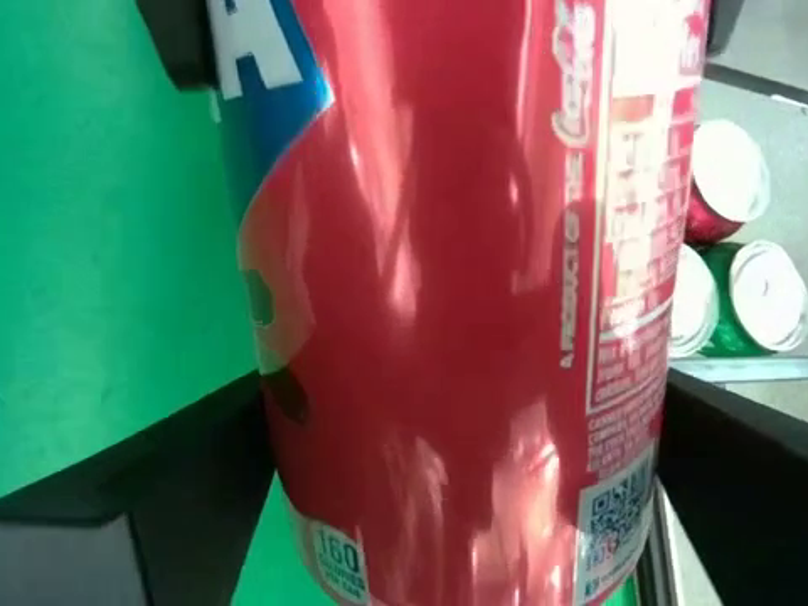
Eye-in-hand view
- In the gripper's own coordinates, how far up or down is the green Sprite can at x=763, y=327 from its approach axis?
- down 0.049 metres
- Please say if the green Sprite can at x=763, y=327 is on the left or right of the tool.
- right
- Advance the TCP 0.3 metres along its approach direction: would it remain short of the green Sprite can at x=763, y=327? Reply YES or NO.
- NO
